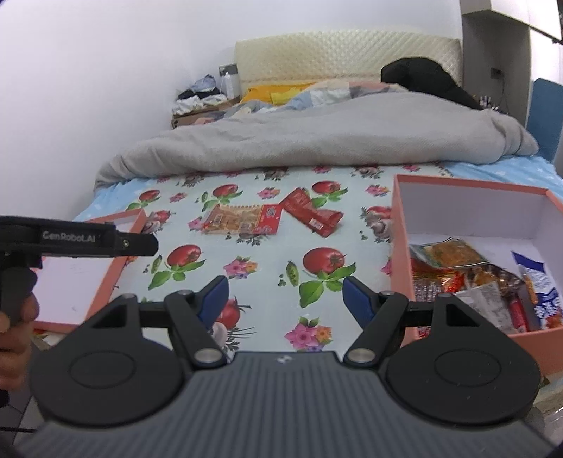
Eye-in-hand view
point (308,244)/point (336,195) farther from lens: Point (336,195)
distance camera to point (303,115): 35.4 inches
3D distance between point (119,101) and point (255,356): 67.2 inches
viewer distance to point (283,85): 71.4 inches
